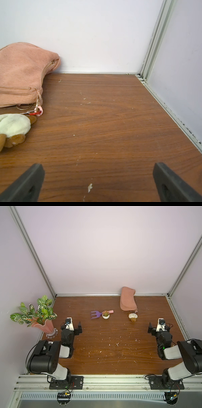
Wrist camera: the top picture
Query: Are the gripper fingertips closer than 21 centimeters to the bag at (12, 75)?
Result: no
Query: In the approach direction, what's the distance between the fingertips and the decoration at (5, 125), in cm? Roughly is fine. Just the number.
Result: 10
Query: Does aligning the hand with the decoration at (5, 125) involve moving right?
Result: no
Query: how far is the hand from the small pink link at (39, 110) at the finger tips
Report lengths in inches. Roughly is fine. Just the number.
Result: 10
